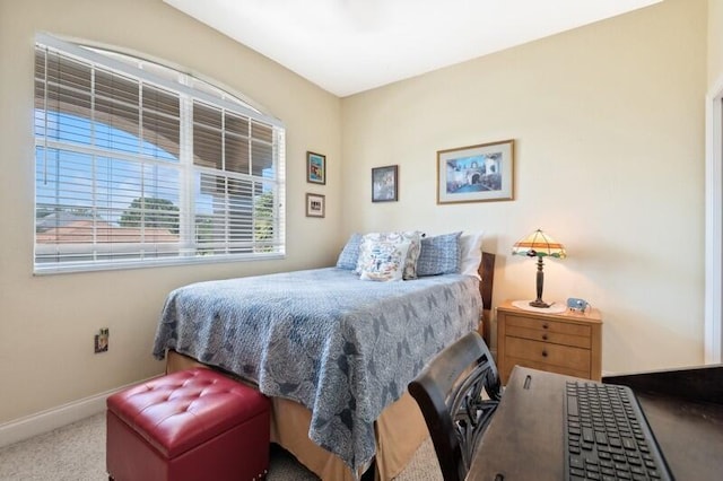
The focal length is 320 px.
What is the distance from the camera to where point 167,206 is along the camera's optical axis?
2.38 m

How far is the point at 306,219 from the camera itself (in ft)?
11.3

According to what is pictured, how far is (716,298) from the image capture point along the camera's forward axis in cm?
196

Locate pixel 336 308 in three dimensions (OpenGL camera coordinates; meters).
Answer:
(-0.11, -0.31, -1.45)

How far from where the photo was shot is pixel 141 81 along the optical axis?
222 centimetres

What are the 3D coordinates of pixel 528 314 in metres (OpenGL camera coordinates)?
(1.18, -0.52, -2.29)

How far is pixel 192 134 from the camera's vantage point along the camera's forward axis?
8.29 ft

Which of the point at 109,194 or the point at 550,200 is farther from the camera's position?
the point at 550,200

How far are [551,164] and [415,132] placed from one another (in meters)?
1.31

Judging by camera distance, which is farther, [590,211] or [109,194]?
[590,211]

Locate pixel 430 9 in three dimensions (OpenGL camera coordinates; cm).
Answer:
(50, 166, -233)

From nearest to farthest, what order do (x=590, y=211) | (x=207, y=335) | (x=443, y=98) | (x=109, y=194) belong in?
(x=207, y=335)
(x=109, y=194)
(x=590, y=211)
(x=443, y=98)

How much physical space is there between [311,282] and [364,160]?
1.91 meters

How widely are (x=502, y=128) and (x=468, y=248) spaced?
3.62 ft

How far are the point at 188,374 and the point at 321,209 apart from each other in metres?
2.30

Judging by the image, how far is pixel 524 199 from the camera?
8.97 ft

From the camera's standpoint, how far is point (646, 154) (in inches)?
90.3

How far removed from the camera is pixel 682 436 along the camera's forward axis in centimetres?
63

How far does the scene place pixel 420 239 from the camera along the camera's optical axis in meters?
2.77

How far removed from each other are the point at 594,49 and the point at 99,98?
3499 mm

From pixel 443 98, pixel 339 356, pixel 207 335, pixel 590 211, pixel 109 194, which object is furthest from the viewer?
pixel 443 98

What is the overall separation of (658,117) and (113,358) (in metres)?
4.03
